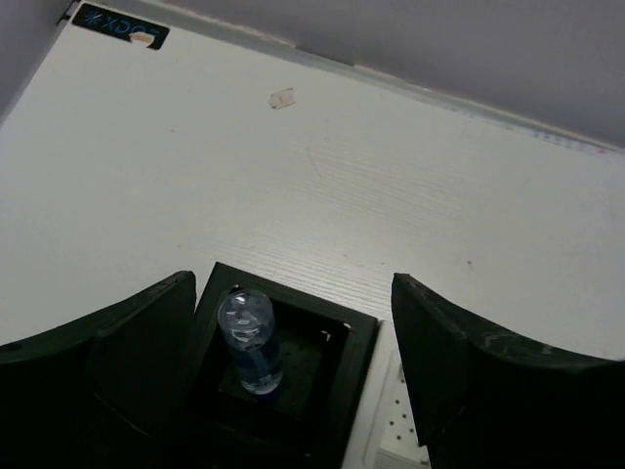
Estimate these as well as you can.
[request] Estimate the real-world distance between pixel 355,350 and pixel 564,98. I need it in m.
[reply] 0.370 meters
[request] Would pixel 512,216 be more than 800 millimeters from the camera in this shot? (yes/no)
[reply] no
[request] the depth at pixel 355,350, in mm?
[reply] 229 millimeters
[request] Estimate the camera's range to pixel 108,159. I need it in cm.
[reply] 39.8 centimeters
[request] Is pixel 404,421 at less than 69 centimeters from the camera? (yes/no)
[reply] yes
